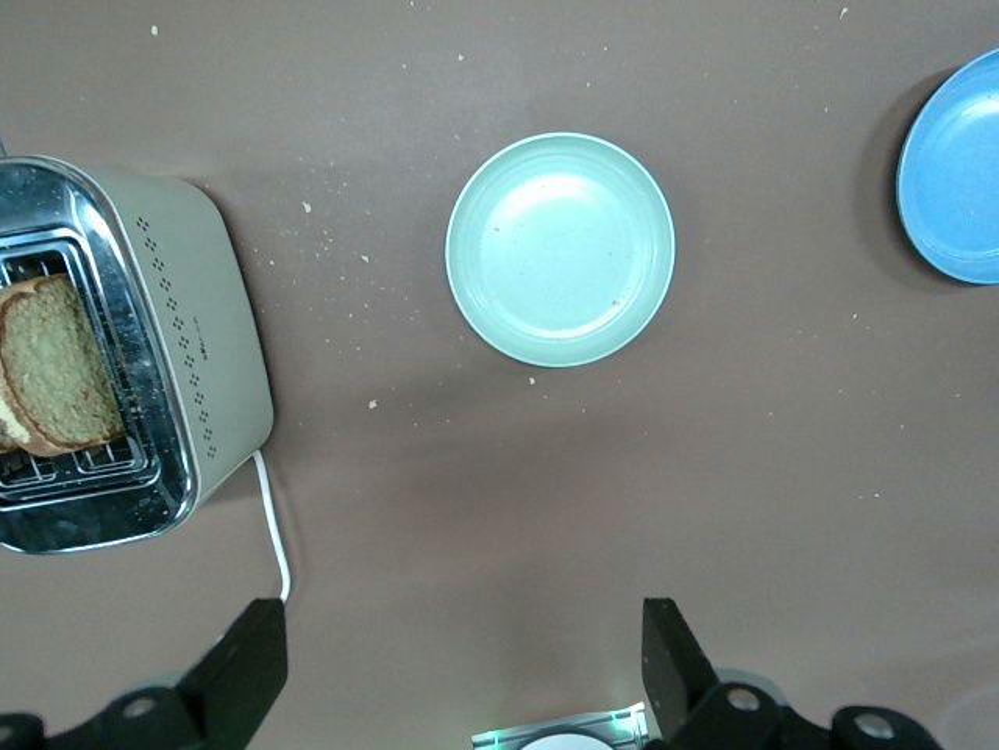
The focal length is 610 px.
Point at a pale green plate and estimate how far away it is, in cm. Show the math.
Pixel: (561, 250)
Edges: (560, 133), (560, 366)
Size in pixels = 366 − 133 = 233 px
Physical size ≈ 20.1 cm
Depth = focal length × physical size ÷ size in pixels = 610 × 20.1 ÷ 233 = 52.6 cm
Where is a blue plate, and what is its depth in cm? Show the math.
Pixel: (956, 174)
Edges: (947, 80), (947, 274)
Size in pixels = 274 − 80 = 194 px
Physical size ≈ 16.3 cm
Depth = focal length × physical size ÷ size in pixels = 610 × 16.3 ÷ 194 = 51.3 cm
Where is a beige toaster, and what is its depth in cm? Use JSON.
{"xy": [194, 313], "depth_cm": 43.0}
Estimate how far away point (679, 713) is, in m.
0.116
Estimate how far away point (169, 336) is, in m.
0.393
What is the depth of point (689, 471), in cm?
60.5
